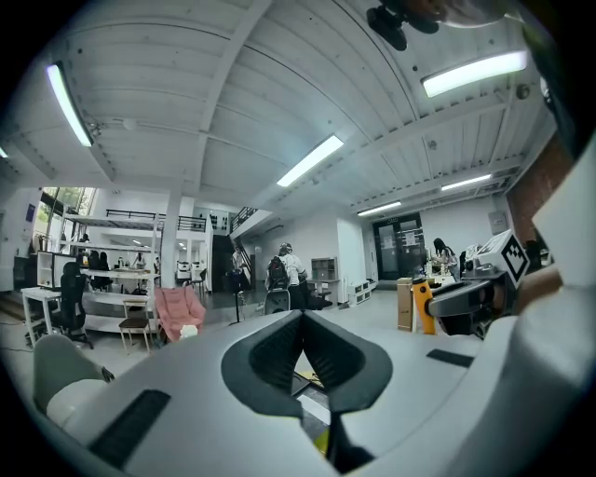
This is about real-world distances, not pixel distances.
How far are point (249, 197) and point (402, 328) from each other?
386.5cm

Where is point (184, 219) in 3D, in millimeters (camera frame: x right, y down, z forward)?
(-6206, -1134, 6228)

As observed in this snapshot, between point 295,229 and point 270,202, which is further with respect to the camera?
point 295,229

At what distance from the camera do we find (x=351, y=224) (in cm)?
426.5

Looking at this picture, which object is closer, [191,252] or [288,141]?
[288,141]

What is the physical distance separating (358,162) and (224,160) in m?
2.153

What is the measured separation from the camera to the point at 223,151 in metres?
1.782

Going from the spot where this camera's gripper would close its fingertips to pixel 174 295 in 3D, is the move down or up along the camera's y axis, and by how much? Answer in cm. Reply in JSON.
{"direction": "down", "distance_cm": 78.5}

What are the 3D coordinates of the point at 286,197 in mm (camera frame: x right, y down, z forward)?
(-371, -1074, 3369)

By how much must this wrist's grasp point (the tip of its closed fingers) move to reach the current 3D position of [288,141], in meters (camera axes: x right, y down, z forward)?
(-0.196, -1.464, 1.642)

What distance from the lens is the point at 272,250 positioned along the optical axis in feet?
18.522

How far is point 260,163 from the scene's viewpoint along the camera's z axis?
7.161 ft

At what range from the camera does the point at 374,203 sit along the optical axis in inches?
144.92

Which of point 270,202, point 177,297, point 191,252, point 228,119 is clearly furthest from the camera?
point 191,252

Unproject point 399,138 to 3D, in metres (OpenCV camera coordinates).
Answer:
(1.332, -1.388, 1.431)

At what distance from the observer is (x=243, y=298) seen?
3.369 meters

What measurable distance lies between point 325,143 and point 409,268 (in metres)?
5.163

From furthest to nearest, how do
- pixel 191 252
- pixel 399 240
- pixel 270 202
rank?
pixel 191 252, pixel 399 240, pixel 270 202

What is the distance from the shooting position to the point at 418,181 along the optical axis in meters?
2.677

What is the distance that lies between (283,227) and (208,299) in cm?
341.5

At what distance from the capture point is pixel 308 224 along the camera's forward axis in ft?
14.491

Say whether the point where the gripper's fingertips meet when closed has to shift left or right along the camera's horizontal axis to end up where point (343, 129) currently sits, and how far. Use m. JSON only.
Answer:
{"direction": "right", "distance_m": 0.549}

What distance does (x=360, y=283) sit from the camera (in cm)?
379.6

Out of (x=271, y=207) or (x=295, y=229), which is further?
(x=295, y=229)

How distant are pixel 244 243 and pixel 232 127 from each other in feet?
16.495

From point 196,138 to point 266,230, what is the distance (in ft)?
14.427

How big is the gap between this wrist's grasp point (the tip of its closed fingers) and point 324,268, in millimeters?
3943
